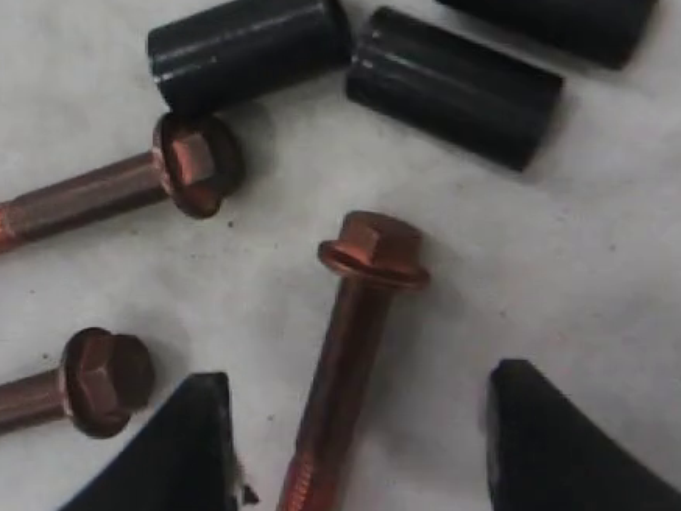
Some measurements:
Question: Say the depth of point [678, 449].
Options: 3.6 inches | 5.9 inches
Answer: 5.9 inches

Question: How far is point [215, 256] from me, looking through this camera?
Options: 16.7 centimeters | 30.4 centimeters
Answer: 16.7 centimeters

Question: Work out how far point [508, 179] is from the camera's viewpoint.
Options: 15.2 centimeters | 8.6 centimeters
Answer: 15.2 centimeters

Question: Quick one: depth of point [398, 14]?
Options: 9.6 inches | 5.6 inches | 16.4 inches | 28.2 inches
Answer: 5.6 inches

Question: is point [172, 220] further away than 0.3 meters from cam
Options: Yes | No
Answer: No

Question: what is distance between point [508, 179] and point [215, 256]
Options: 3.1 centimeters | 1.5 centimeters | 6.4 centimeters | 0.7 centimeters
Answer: 6.4 centimeters

